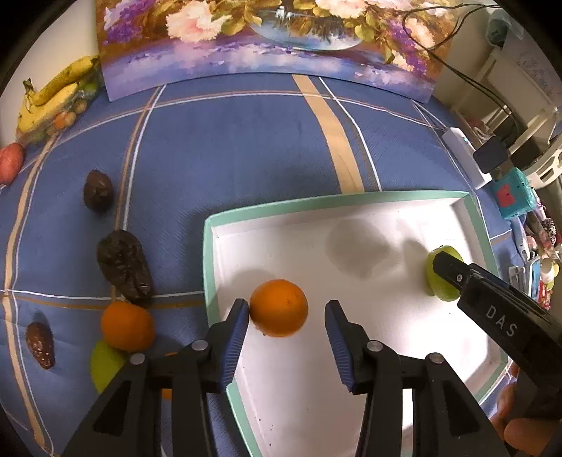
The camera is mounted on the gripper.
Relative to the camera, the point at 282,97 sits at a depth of 211 mm.
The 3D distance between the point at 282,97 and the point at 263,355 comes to 262 mm.
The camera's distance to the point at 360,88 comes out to 258 mm.
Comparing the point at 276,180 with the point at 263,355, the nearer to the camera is the point at 263,355.
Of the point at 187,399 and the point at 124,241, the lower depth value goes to the point at 187,399.
